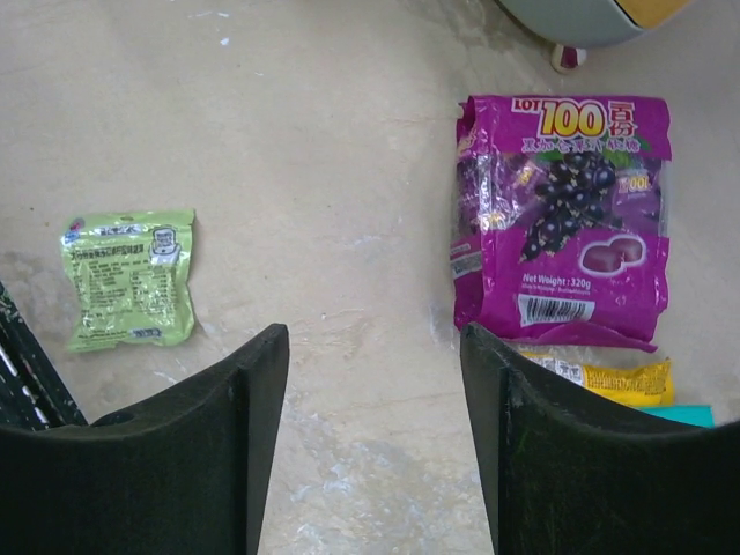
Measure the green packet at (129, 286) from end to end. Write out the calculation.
True size ≈ 9.1 cm
Opposite edges: (126, 214), (133, 342)
Size in the image = √((133 − 126)² + (342 − 214)²) = 128 px
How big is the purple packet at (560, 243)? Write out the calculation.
True size ≈ 16.0 cm
Opposite edges: (558, 342), (563, 97)
Size in the image = √((563 − 558)² + (342 − 97)²) = 245 px
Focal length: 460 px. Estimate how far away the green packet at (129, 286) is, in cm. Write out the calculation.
Distance = focal length × true size ÷ size in the image = 460 × 9.1 ÷ 128 = 32.7 cm
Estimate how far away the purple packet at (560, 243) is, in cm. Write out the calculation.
Distance = focal length × true size ÷ size in the image = 460 × 16.0 ÷ 245 = 30.0 cm
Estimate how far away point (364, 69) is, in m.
0.347
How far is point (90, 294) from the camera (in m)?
0.310
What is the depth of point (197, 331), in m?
0.323
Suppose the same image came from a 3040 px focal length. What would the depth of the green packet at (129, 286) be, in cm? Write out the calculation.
Distance = focal length × true size ÷ size in the image = 3040 × 9.1 ÷ 128 = 216.1 cm
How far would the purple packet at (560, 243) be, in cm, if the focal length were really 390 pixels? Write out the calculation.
Distance = focal length × true size ÷ size in the image = 390 × 16.0 ÷ 245 = 25.5 cm
